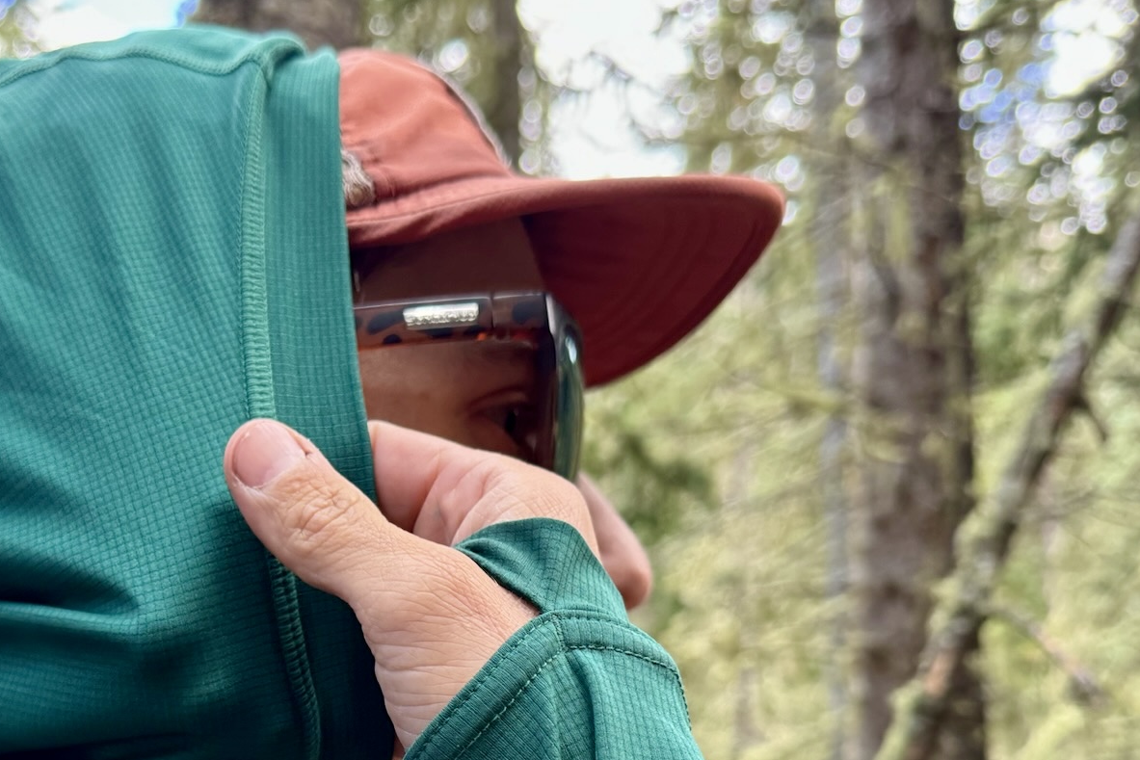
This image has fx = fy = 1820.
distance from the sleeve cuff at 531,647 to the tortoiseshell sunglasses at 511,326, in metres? 0.154 m.
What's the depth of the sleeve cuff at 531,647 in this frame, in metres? 0.424 m.
